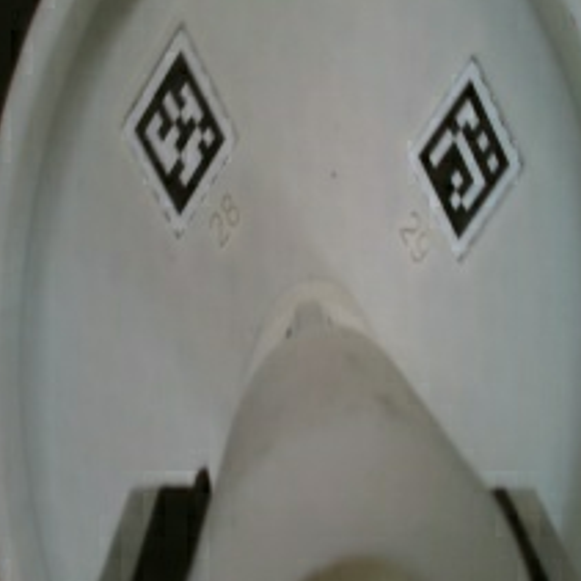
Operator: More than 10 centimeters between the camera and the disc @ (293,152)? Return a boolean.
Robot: true
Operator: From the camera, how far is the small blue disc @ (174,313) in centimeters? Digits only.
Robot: no small blue disc in this image
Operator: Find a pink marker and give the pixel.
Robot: pink marker not visible
